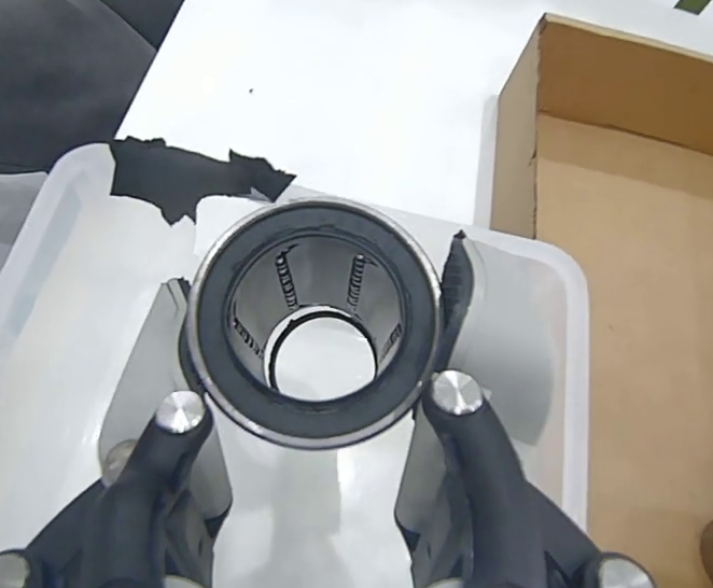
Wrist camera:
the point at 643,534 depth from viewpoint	25 centimeters
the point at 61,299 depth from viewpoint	25 centimeters
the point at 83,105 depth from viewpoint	41 centimeters
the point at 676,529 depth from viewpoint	25 centimeters
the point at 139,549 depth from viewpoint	7 centimeters
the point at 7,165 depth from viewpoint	44 centimeters
